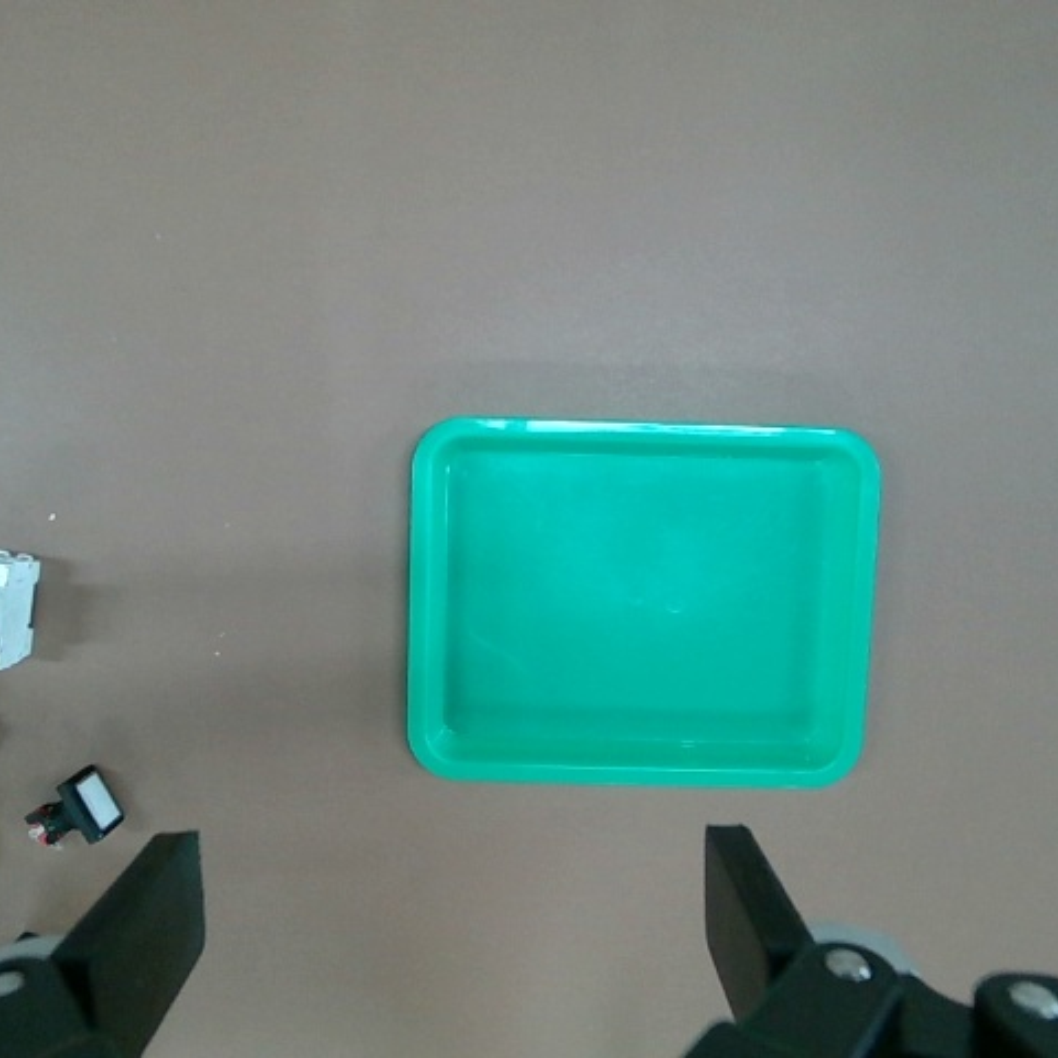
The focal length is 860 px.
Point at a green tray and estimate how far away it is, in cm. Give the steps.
Position in the image: (642, 602)
Edge pixels: (408, 596), (871, 611)
Apparent size = sqrt((871 - 408)^2 + (611 - 596)^2) = 463 px
Physical size: about 33.4 cm
Distance = focal length * physical size / apparent size = 860 * 33.4 / 463 = 62.0 cm
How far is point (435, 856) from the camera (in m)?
0.656
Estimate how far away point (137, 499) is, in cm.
63.1
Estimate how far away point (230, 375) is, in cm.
62.1
